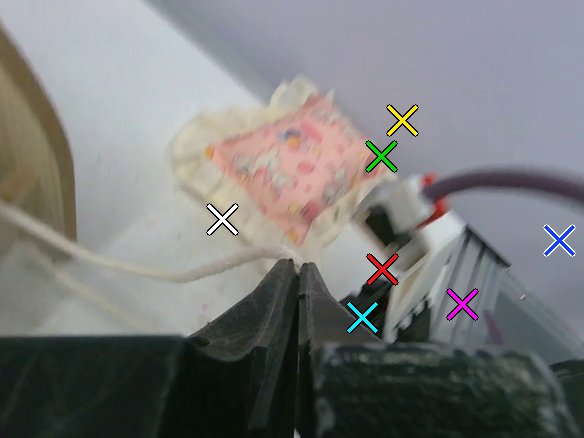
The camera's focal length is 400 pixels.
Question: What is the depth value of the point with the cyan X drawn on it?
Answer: ~198mm

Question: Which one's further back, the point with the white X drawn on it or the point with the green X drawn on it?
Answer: the point with the green X drawn on it

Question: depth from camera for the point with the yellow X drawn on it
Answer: ~524mm

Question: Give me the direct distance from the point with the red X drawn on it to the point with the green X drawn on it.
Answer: ~183mm

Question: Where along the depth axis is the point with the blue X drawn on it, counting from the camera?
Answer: ~515mm

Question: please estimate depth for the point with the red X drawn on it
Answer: ~479mm

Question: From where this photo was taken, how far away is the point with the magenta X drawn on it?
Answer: ~512mm

